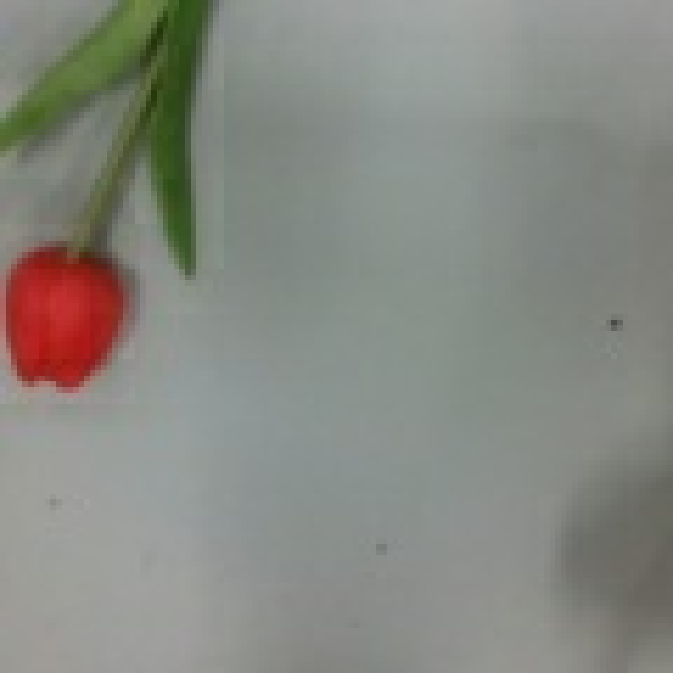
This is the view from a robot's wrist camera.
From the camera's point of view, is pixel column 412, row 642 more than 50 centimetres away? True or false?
False.
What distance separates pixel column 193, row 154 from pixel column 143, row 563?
approx 15.9 centimetres
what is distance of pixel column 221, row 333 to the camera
29.2 centimetres or so.
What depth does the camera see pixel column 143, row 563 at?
33.0 centimetres.
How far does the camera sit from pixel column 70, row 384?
27.7 centimetres.
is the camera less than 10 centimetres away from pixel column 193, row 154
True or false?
False.
